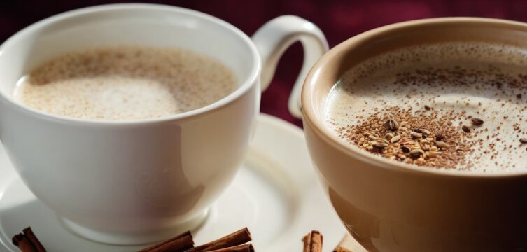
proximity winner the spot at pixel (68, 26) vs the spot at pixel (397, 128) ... The spot at pixel (397, 128)
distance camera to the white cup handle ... 15.9 inches
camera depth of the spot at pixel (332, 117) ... 13.0 inches
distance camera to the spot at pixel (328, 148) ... 12.0 inches
